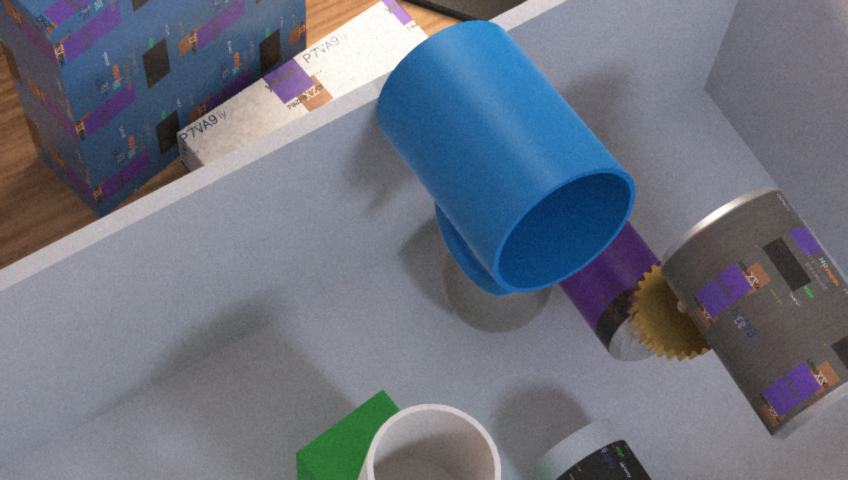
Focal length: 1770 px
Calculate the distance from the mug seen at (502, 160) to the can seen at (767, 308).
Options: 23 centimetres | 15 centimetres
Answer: 15 centimetres
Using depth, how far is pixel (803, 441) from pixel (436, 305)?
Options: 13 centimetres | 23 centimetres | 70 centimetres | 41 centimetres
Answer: 23 centimetres
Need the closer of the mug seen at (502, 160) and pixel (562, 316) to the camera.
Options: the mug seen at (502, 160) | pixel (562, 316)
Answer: the mug seen at (502, 160)
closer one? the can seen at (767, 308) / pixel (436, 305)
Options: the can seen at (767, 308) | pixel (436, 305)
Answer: the can seen at (767, 308)
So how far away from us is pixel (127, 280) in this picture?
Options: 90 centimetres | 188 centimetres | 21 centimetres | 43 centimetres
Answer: 90 centimetres
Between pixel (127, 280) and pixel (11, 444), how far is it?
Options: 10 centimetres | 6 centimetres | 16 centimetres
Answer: 16 centimetres
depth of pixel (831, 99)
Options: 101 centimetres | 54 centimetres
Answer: 101 centimetres
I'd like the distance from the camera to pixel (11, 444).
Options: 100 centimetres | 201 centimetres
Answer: 100 centimetres
